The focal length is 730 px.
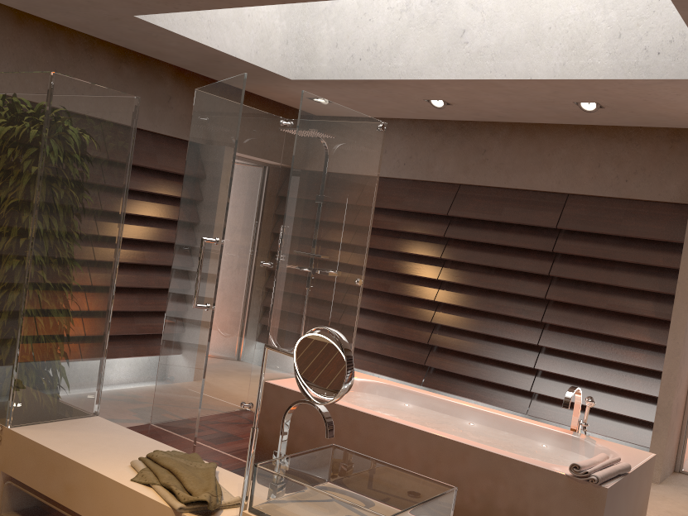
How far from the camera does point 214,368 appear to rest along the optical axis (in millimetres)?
5221

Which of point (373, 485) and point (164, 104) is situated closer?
point (373, 485)

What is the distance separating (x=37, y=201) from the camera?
2460mm

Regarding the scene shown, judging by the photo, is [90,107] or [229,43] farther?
[229,43]

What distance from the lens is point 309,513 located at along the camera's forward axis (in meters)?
1.74

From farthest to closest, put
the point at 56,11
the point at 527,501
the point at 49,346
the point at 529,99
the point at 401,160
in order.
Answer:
the point at 401,160
the point at 529,99
the point at 56,11
the point at 527,501
the point at 49,346

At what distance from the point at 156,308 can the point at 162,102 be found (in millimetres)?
1659

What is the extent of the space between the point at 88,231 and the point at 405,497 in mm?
1461

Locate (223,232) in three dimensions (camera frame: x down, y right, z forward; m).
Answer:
(-0.14, -0.66, 4.02)

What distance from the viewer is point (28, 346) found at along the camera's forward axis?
2500 mm

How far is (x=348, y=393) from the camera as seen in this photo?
4.67m

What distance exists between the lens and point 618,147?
5616 mm

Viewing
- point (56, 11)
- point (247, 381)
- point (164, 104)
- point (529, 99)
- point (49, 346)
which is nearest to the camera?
point (49, 346)

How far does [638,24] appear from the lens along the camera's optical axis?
405 cm

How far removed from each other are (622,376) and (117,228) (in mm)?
4129

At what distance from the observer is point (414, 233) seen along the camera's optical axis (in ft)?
21.8

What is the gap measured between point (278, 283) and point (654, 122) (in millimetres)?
2885

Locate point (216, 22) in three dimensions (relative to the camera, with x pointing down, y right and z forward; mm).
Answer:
(-1540, -833, 4850)

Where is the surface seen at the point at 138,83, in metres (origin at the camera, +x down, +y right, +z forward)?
(-1.34, -1.57, 5.69)

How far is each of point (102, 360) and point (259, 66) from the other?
3.04 m

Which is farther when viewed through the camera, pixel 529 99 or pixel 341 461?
pixel 529 99

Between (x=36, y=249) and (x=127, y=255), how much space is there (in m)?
3.34

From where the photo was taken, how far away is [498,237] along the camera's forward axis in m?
6.09
